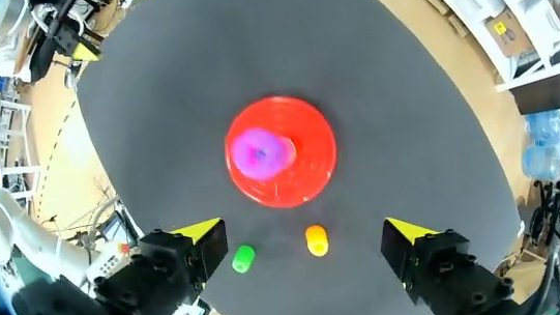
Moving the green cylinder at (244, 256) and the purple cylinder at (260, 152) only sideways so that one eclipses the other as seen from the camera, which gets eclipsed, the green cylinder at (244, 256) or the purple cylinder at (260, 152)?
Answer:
the green cylinder
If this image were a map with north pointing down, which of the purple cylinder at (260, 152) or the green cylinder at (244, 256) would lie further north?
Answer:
the green cylinder
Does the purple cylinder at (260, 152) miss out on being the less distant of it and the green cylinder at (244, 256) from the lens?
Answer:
no
